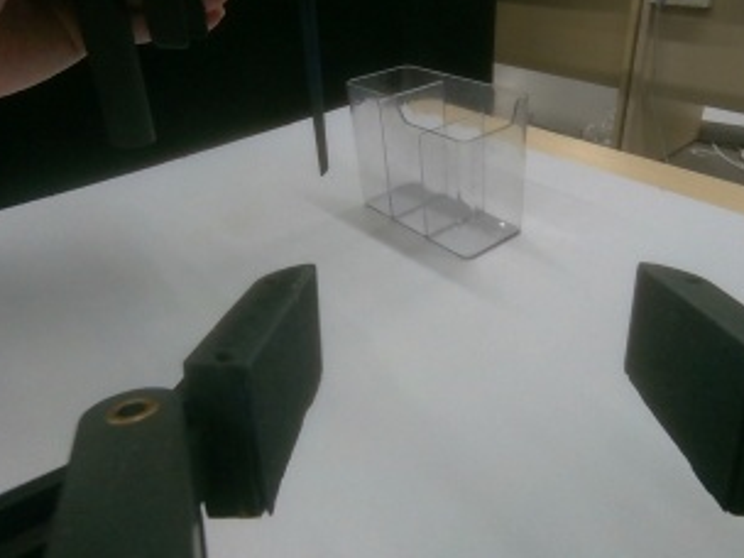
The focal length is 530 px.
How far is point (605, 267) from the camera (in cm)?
34.9
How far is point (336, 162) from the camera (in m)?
0.508
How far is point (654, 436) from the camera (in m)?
0.239
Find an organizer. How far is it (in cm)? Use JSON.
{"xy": [441, 157], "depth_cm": 33.5}
